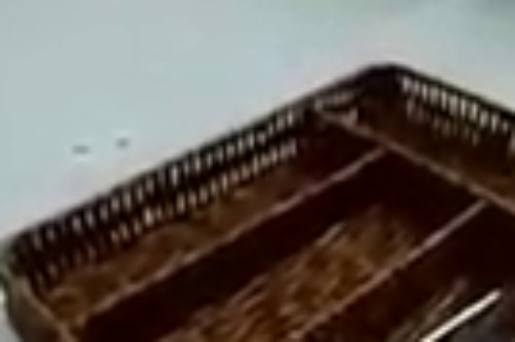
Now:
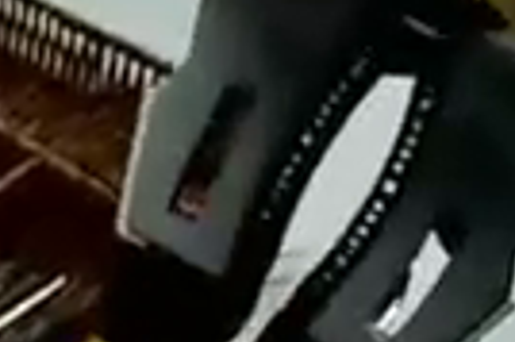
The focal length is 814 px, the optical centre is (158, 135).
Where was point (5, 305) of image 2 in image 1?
[464, 305]
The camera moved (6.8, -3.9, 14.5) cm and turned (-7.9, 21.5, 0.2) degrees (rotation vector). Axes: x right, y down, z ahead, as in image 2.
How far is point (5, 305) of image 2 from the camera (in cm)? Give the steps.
Match in image 1: (464, 305)
Lens distortion: too large to triangulate
Estimated depth ≈ 34.2 cm
